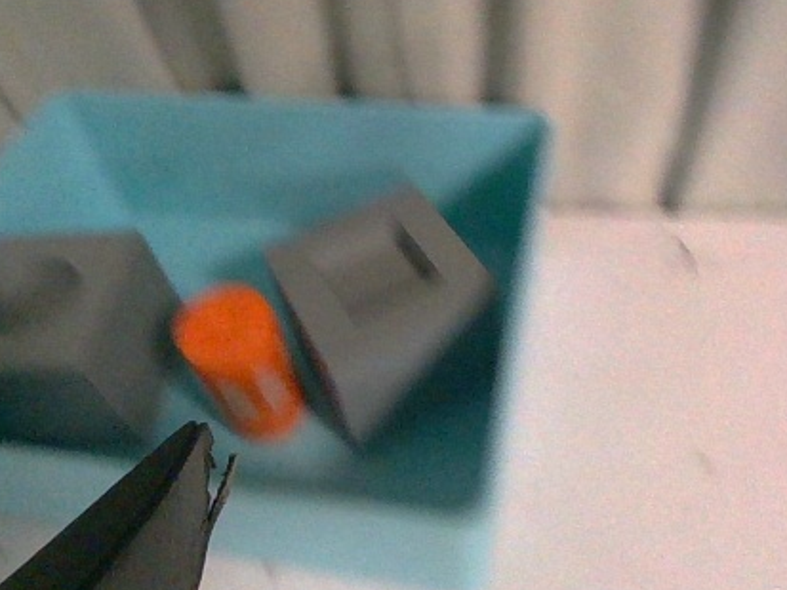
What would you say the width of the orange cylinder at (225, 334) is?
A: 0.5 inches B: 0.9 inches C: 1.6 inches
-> C: 1.6 inches
